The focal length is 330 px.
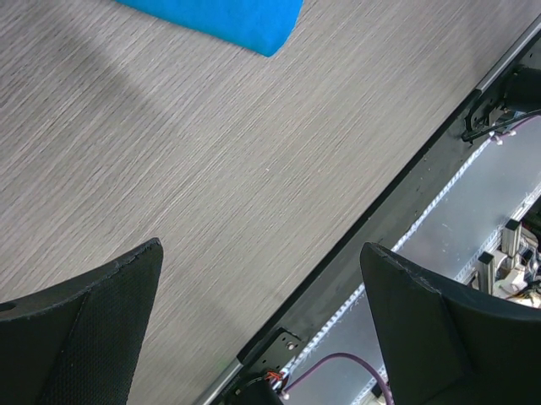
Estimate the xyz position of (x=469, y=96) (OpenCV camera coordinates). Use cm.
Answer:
(29.3, -16.0, 48.6)

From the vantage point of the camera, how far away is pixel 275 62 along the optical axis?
0.275m

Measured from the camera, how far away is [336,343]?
568 mm

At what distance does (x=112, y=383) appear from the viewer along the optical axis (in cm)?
10.0

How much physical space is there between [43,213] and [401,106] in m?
0.378

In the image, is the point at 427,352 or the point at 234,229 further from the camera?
the point at 234,229

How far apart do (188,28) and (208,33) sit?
1.4 centimetres

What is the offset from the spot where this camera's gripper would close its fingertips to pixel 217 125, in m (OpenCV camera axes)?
(-0.040, -0.083, 0.121)

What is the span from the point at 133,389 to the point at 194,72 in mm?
322

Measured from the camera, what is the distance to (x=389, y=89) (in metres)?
0.371

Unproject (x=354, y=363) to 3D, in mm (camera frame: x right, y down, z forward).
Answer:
(166, 317, 657)

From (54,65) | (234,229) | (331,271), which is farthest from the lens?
(331,271)

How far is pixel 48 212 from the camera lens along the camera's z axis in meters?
0.225

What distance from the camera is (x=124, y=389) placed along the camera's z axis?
4.29 inches

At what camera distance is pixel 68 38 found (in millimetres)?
191

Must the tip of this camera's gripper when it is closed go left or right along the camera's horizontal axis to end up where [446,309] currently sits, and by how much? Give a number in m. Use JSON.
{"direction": "right", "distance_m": 0.046}

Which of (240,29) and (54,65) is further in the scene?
(240,29)

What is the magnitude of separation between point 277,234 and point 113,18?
24.6 cm

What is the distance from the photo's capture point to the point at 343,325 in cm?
55.5

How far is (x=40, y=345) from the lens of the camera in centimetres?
6.8

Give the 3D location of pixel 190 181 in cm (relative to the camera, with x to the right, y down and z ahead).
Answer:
(-6.7, -1.9, 27.8)

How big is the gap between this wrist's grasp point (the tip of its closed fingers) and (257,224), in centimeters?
19.4

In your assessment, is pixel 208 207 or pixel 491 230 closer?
pixel 208 207

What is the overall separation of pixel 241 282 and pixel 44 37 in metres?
0.274

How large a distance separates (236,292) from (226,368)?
4.93 inches

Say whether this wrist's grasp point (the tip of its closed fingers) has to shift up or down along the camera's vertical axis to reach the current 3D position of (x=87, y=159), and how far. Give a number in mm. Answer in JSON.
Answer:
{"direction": "up", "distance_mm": 49}

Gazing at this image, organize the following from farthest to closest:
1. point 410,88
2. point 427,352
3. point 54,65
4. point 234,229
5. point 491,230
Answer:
point 491,230
point 410,88
point 234,229
point 54,65
point 427,352
